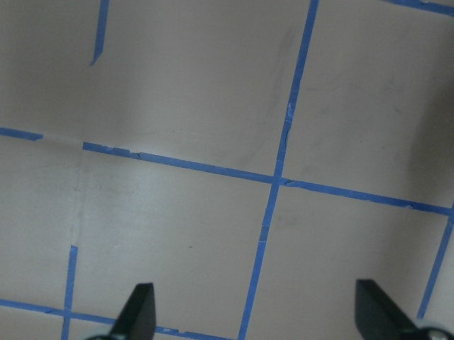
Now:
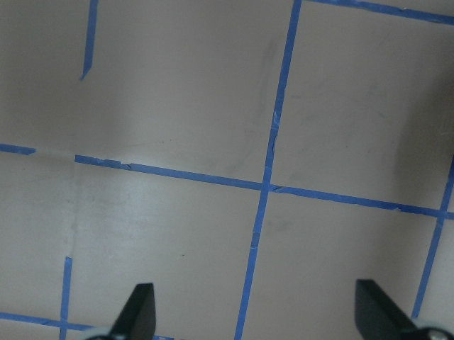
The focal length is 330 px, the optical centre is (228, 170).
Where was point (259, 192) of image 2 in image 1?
[269, 185]
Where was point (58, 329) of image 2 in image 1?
[62, 317]
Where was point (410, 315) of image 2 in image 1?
[415, 315]
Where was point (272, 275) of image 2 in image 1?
[279, 269]
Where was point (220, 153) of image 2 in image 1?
[232, 144]
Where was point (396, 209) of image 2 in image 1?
[408, 206]
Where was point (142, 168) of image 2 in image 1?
[151, 158]
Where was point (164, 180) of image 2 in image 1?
[173, 171]
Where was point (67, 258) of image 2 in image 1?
[72, 246]
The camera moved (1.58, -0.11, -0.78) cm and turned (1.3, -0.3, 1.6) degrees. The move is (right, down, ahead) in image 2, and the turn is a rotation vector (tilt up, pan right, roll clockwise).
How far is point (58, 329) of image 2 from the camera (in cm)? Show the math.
In image 1: (62, 317)
Lens distortion: small
Corrected for the turn = (62, 317) rotated by (-1.3, 0.3, -1.6) degrees = (67, 330)
Parallax in x = 67 − 58 = 9 px, too small to triangulate
Estimated depth ≈ 46.0 cm
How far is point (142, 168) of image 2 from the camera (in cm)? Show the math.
In image 1: (151, 158)
Lens distortion: small
Corrected for the turn = (151, 158) rotated by (-1.3, 0.3, -1.6) degrees = (153, 168)
Parallax in x = 153 − 142 = 11 px
Pixels from centre = 153 − 228 = -75 px
Depth = (focal length × move right − pixels from centre × move ahead) / parallax = (330 × 1.58 − (-75) × (-0.78)) / 11 = (521.4 − 58.5) / 11 = 462.9 / 11 = 42.1 cm
